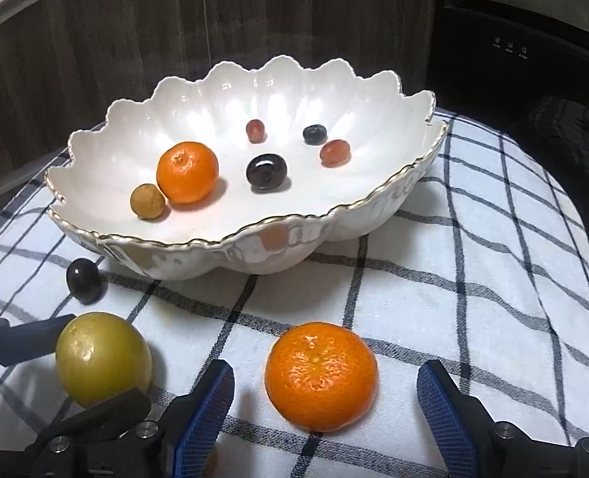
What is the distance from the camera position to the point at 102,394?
0.351 feet

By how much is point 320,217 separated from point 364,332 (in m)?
0.064

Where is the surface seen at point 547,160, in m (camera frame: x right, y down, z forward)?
(0.329, -0.117, 0.330)

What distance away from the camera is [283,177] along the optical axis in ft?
0.749

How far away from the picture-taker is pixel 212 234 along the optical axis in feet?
0.676

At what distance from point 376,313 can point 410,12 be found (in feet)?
1.990

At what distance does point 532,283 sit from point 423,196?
0.101 metres

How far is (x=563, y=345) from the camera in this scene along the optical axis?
12.4 centimetres

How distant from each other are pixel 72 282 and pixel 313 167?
195 millimetres

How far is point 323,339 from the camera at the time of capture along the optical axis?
11.6 cm

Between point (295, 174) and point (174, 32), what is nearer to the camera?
point (295, 174)

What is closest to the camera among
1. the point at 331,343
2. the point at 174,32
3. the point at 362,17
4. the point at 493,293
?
the point at 331,343

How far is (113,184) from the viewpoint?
0.772 ft

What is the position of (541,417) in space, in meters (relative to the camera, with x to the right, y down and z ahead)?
(0.112, 0.079, 0.100)

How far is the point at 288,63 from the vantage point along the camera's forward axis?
0.312 meters

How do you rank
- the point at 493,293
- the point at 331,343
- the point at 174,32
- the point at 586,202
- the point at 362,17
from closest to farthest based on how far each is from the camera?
the point at 331,343 → the point at 493,293 → the point at 586,202 → the point at 174,32 → the point at 362,17

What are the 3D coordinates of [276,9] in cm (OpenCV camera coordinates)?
(-4.0, -39.3, 45.7)

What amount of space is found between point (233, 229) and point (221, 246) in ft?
0.288

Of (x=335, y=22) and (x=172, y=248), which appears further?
(x=335, y=22)

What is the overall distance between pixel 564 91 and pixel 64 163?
61.3 cm

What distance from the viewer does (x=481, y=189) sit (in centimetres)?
23.6

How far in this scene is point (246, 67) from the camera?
521mm

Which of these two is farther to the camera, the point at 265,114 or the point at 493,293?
the point at 265,114
